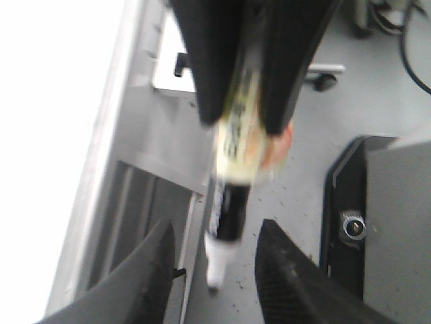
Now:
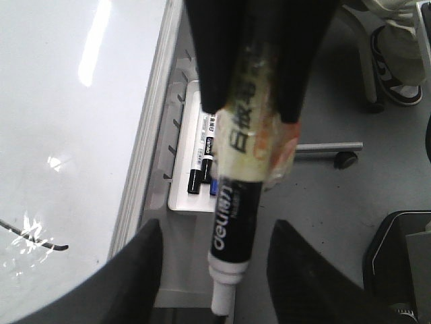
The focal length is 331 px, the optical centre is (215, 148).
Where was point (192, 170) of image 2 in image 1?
[178, 54]
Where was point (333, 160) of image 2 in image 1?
[312, 83]
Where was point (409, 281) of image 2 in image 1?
[364, 191]
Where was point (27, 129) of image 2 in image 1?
out of view
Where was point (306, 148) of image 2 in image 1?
hidden
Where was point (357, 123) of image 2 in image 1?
[343, 48]
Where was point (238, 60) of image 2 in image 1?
moved
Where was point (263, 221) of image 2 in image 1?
hidden
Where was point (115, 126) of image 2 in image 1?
out of view
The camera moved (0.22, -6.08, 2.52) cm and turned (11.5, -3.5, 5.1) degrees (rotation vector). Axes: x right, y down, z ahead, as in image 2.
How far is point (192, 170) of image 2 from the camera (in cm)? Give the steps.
In image 1: (178, 54)
Lens distortion: small
Corrected for the turn = (178, 54) rotated by (-11.5, 3.5, -5.1) degrees = (194, 126)
Disparity in y = 126 − 170 = -44 px
Pixels from centre = 126 − 148 = -22 px
Depth = (focal length × move down − pixels from centre × move ahead) / disparity = (331 × (-6.08) − (-22) × 2.52) / (-44) = (-2012.48 − (-55.44)) / (-44) = -1957.04 / (-44) = 44.5 cm
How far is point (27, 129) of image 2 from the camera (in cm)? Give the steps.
In image 1: out of view, so can't triangulate
Estimated depth ≈ 25.4 cm
